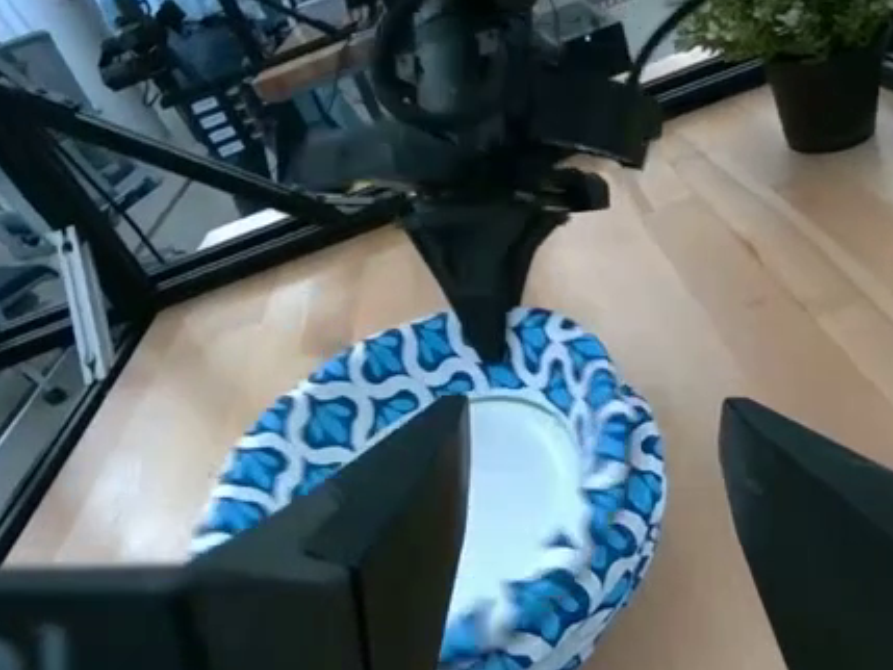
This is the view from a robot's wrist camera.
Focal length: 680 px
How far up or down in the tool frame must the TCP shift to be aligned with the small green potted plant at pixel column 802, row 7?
Up: 9.3 cm.
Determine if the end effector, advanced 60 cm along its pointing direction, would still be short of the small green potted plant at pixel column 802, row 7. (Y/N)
N.
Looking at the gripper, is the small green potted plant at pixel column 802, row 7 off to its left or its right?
right
